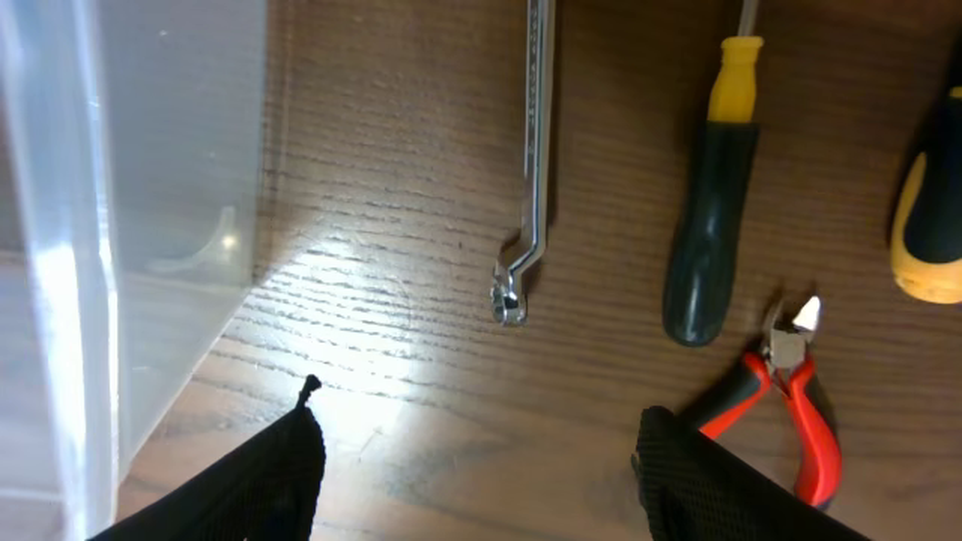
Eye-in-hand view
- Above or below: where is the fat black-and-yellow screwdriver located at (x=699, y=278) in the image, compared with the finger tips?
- Above
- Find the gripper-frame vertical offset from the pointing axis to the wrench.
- Up by 0.4 centimeters
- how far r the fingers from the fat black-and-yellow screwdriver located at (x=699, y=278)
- 10.3 centimeters
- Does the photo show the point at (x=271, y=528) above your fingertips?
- No
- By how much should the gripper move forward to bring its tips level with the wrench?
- 8.6 centimeters
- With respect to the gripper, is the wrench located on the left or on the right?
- Right
